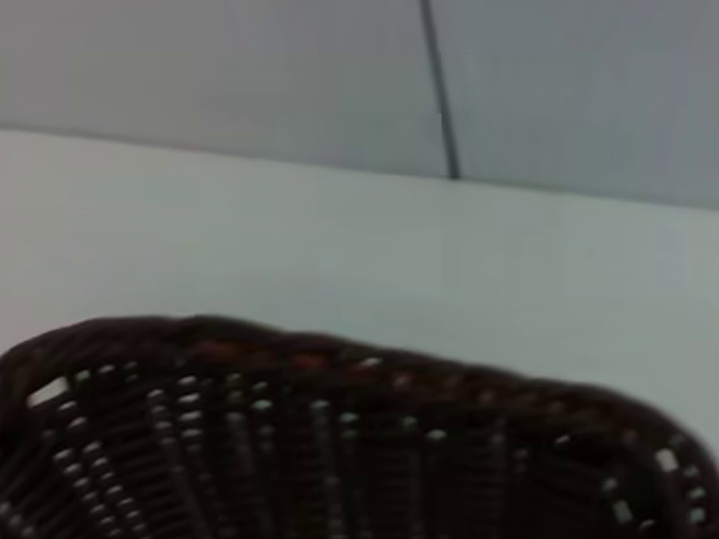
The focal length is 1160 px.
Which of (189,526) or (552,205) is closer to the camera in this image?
(189,526)

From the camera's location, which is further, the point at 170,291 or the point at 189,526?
the point at 170,291

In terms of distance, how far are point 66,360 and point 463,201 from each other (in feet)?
0.740

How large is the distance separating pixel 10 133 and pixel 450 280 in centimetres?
24.3

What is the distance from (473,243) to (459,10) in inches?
4.00

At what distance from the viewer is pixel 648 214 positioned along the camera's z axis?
0.465 metres

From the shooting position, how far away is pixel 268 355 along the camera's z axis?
0.304 meters

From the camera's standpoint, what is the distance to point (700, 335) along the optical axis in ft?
1.375

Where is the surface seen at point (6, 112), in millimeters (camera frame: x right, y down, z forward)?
(-165, -74, 569)

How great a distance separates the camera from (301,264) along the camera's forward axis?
48.2 centimetres

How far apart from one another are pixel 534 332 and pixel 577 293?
0.025 m

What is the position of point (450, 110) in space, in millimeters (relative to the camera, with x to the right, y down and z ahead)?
(36, -63, 460)

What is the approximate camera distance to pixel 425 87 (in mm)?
455

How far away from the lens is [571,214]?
47.4 centimetres

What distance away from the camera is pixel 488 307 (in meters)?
0.448

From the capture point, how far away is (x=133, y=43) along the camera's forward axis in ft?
1.638

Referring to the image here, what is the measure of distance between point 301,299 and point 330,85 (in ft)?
0.288

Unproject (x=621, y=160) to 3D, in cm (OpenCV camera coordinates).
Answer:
(10.2, -4.3, 44.9)

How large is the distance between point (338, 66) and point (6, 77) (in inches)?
6.71

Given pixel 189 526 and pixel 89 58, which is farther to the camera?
pixel 89 58

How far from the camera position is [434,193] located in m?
0.497
